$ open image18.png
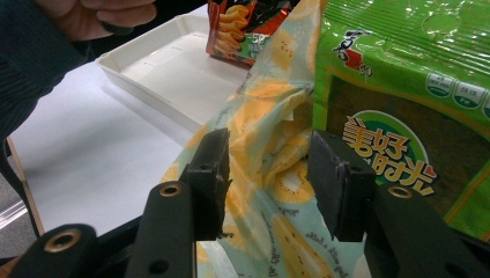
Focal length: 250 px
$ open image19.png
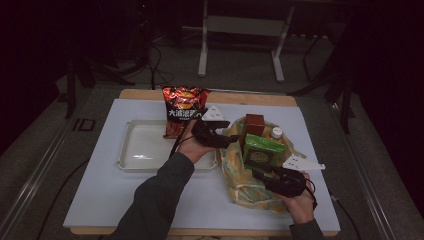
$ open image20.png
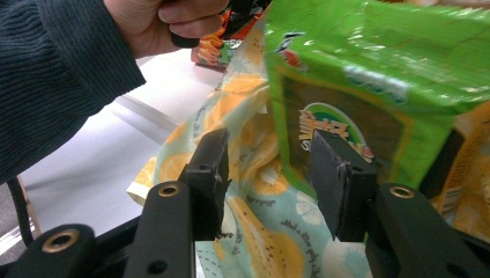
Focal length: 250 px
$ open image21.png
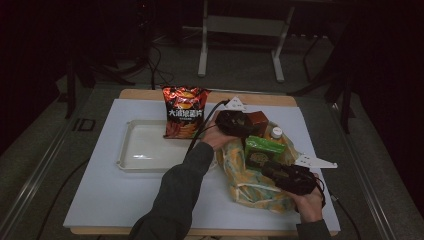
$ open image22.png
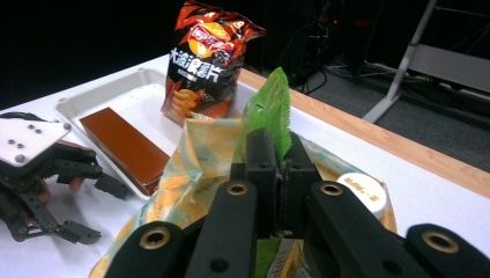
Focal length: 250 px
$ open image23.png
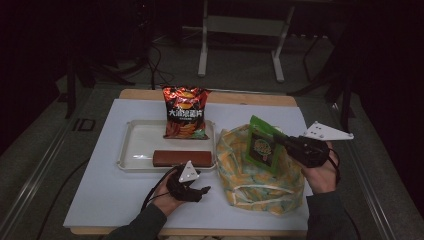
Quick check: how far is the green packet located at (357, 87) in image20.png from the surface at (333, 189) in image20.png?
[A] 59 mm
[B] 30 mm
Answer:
A
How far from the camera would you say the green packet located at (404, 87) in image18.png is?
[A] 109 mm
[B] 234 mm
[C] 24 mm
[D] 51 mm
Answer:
A
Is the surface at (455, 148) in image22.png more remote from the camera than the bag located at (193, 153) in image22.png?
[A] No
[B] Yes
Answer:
B
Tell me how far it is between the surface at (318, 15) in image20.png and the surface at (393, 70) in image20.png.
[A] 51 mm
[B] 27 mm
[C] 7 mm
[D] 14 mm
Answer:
A
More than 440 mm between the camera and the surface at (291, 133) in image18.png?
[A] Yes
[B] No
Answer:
B
